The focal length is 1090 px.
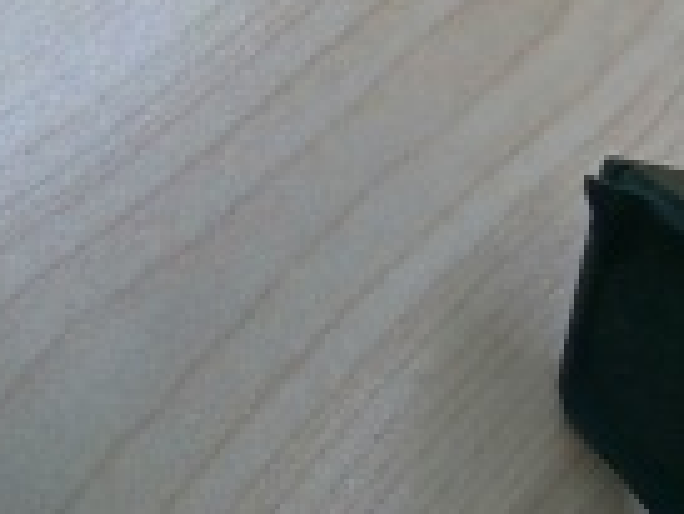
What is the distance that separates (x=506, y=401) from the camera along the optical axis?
0.108 meters

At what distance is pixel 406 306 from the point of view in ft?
0.362

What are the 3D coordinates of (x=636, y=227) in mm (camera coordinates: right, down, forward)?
(22, -2, 91)

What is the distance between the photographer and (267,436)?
0.336 ft

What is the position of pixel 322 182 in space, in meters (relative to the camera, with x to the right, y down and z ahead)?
(-0.003, -0.008, 0.114)

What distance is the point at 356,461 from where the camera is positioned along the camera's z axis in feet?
0.338

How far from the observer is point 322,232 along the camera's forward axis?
11.2cm

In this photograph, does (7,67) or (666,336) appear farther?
(7,67)

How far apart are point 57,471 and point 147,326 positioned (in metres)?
0.017

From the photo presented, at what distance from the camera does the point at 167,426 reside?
0.101 metres

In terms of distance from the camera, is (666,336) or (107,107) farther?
(107,107)

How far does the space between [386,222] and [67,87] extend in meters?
0.037

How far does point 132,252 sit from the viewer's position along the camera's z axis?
0.352 ft

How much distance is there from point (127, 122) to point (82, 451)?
0.036 m

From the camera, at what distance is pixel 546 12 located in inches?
5.04

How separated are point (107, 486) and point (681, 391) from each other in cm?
4.8

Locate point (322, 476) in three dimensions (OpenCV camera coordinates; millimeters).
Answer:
(-2, 20, 102)

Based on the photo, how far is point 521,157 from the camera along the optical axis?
120 mm

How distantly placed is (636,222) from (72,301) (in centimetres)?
5.0
